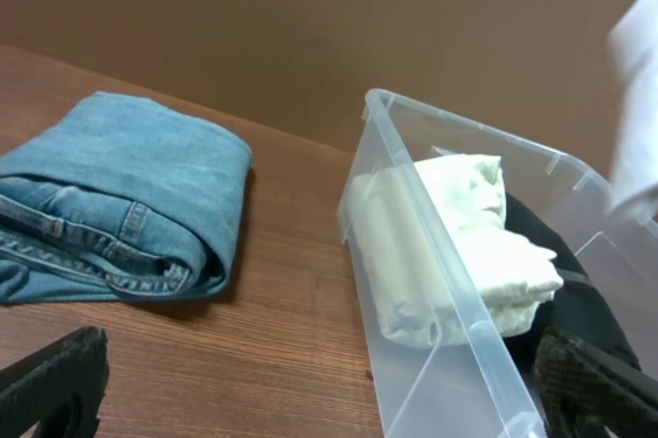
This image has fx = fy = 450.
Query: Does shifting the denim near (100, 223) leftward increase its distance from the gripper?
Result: yes
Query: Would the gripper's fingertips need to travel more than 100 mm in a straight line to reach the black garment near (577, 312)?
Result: yes
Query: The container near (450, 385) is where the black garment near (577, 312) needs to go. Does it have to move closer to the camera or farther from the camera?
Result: closer
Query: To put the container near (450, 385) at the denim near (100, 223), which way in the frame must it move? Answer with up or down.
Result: up
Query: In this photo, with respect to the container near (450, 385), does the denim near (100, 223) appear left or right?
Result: left
